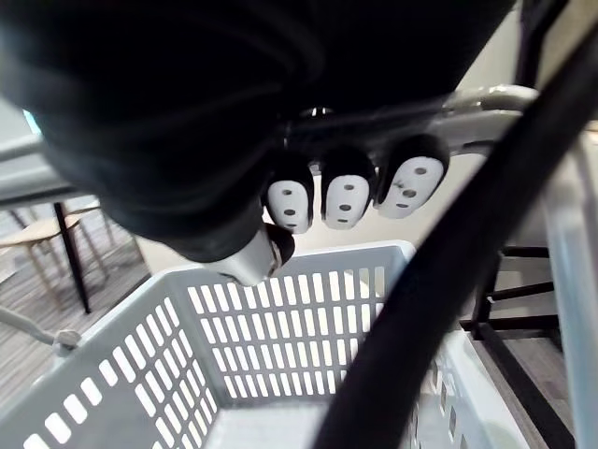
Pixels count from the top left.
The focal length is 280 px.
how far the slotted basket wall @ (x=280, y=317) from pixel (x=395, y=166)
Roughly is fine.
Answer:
25 cm.
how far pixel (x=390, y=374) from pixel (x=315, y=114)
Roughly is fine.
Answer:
6 cm.
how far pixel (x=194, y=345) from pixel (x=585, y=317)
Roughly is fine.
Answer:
32 cm.
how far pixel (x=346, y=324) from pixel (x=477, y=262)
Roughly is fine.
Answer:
26 cm.
